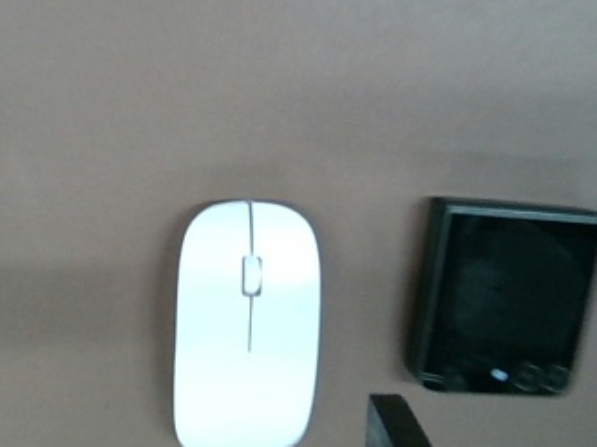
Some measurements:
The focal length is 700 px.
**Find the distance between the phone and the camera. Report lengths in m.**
The camera is 0.293 m from the phone.

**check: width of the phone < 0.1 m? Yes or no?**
Yes

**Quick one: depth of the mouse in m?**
Maybe 0.271 m.

